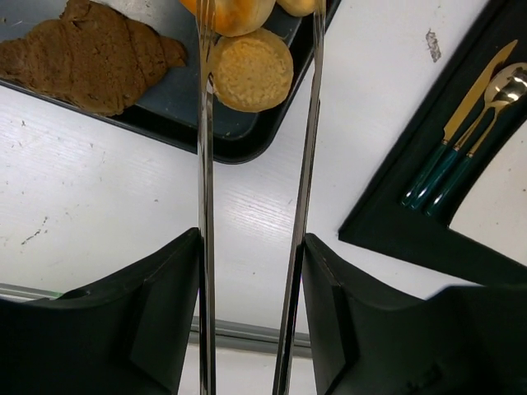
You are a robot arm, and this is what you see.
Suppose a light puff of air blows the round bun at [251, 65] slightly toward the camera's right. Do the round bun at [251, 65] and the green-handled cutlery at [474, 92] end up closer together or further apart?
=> Closer together.
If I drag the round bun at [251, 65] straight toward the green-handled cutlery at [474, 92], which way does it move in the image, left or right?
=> Right.
